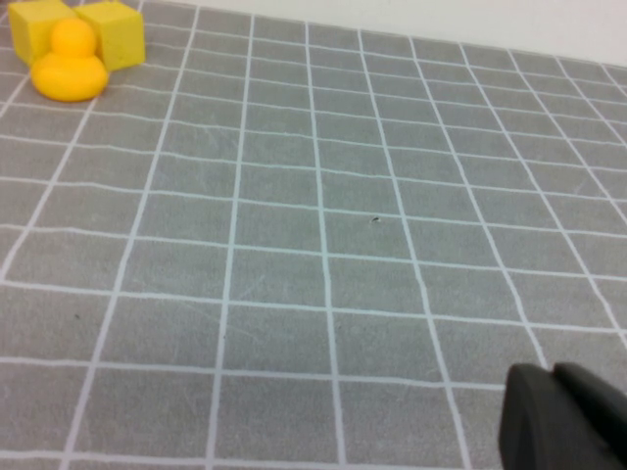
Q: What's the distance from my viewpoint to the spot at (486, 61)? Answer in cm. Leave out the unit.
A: 56.8
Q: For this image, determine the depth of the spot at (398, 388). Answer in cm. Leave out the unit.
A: 26.4
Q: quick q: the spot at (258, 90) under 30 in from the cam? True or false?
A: True
